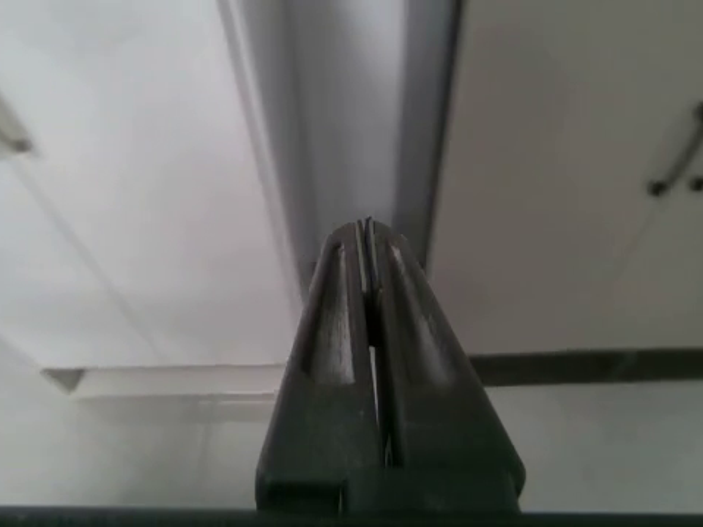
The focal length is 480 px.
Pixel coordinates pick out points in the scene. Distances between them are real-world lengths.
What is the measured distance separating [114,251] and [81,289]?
6.68 inches

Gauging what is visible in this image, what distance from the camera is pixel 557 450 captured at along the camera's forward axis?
976mm

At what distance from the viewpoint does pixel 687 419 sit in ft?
3.33

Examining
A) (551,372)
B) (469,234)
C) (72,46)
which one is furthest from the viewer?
(551,372)

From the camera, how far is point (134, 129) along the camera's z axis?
0.52 m

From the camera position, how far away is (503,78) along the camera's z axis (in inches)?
20.03

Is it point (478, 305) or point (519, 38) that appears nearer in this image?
point (519, 38)

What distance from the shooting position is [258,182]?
0.61 metres

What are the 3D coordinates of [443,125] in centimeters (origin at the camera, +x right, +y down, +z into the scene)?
(10.5, -16.1, 56.1)

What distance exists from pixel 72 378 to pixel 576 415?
1.07 meters

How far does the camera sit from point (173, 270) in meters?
0.79

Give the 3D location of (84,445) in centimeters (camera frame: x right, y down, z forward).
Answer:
(-54.2, 36.9, 94.3)

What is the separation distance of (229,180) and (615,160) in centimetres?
49.9

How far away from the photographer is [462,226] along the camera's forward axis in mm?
736

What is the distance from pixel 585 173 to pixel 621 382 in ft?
2.02

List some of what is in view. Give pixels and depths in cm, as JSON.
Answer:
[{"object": "white cabinet", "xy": [98, 191], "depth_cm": 60.8}]

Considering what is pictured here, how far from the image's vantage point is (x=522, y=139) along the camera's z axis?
58.8cm

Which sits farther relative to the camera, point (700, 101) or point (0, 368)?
point (0, 368)
